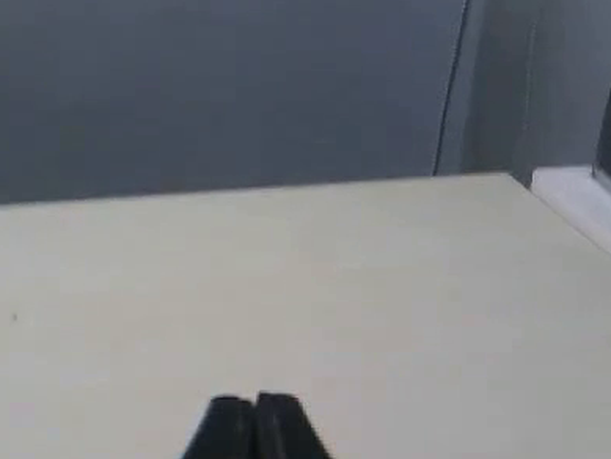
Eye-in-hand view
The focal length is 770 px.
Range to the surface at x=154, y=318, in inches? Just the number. 20.1
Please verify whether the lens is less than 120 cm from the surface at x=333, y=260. Yes.
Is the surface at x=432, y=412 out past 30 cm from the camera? Yes.
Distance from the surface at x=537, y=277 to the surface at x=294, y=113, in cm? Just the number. 49.2
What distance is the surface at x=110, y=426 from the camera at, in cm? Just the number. 41.5
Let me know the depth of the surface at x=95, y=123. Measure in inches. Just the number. 36.5
